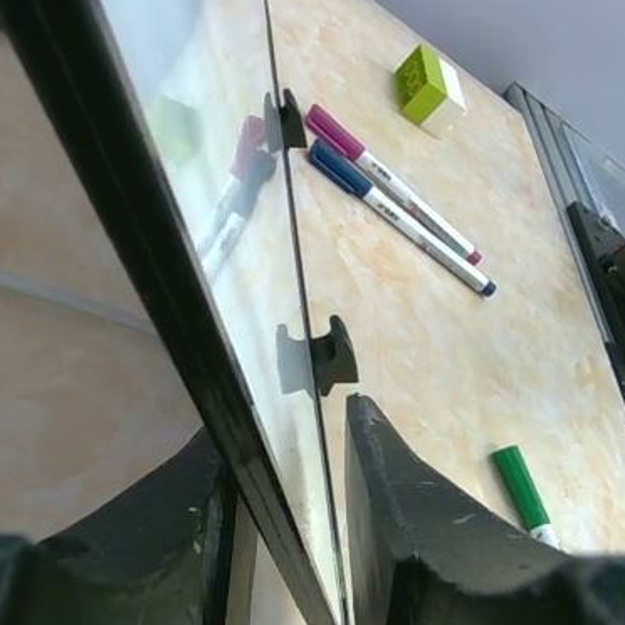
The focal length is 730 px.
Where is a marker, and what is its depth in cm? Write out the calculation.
Pixel: (328, 160)
Edges: (311, 147), (489, 295)
Size in the image = √((489 − 311)² + (295 − 147)²) = 231 px
True size ≈ 14.2 cm
Distance = focal length × true size / size in the image = 730 × 14.2 / 231 = 44.9 cm
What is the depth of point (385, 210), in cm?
43.2
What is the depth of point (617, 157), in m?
0.873
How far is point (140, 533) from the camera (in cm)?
8.0
